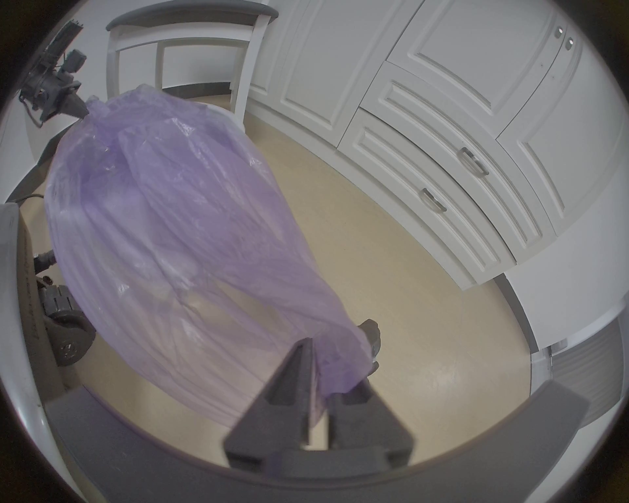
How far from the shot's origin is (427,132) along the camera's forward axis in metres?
0.387

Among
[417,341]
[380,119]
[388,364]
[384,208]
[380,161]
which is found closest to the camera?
[388,364]

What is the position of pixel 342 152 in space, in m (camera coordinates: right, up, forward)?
(0.111, 0.385, 0.598)

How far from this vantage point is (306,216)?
17.97 inches

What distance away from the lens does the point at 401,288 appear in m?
0.449

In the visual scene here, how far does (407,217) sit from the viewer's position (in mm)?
590

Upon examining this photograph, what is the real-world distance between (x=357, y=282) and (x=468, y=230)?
45.3 centimetres

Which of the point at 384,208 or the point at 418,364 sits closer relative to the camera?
the point at 418,364

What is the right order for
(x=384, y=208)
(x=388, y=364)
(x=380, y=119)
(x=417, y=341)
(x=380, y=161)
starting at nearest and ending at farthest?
(x=388, y=364) < (x=417, y=341) < (x=380, y=119) < (x=380, y=161) < (x=384, y=208)

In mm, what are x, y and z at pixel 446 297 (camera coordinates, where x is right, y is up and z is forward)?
(482, -165, 515)

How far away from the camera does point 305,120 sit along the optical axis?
599mm

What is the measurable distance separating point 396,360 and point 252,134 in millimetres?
916

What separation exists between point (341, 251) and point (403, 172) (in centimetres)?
36.3

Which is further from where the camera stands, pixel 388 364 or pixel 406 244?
pixel 406 244

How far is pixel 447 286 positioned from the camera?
55.8cm

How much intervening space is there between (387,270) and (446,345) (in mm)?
317

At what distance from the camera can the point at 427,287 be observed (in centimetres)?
49.8

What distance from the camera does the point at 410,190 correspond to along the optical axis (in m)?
0.525

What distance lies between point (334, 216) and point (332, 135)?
352mm

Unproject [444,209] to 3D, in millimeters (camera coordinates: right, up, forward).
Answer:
(440, 143, 479)

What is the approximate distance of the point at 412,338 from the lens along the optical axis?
0.374 metres

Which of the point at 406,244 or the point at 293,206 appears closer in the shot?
the point at 293,206

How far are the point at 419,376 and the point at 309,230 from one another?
1.538ft
